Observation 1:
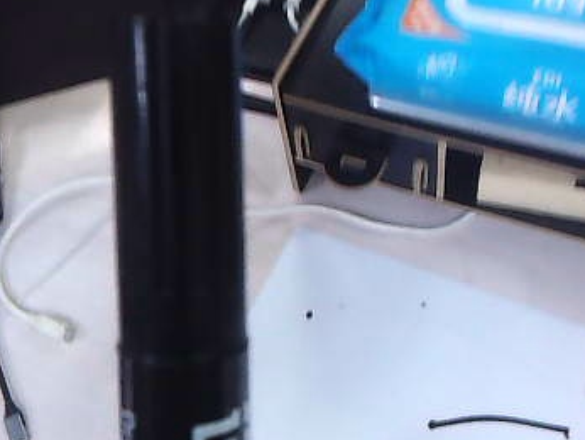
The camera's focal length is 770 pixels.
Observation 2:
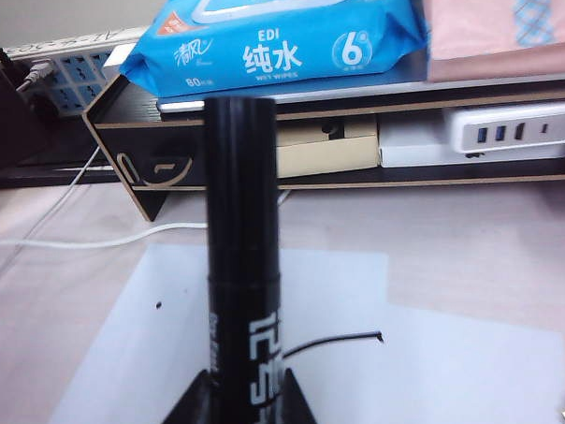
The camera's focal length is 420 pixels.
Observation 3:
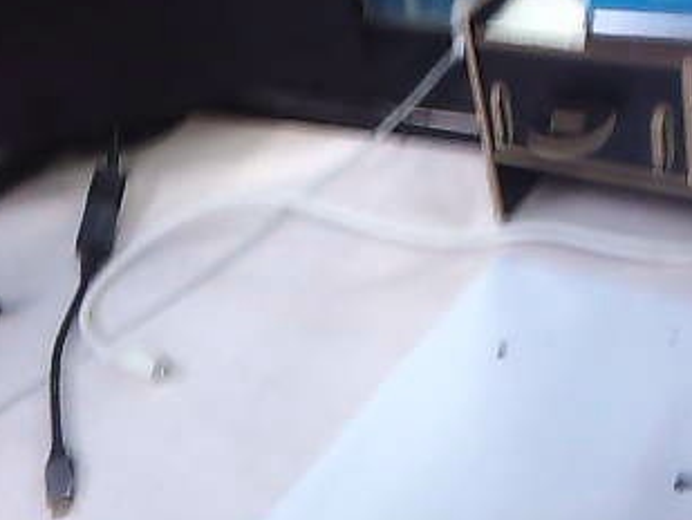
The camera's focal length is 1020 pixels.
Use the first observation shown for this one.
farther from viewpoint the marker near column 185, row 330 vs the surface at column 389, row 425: the surface at column 389, row 425
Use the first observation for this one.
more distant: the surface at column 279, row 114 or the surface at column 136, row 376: the surface at column 279, row 114
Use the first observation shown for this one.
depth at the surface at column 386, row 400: 477 millimeters
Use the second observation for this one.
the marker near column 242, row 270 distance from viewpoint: 84 millimeters
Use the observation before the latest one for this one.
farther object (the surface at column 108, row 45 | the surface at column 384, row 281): the surface at column 108, row 45
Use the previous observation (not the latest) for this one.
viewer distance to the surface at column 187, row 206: 414 millimeters
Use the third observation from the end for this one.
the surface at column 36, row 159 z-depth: 620 millimeters
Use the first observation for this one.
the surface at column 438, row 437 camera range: 461 millimeters
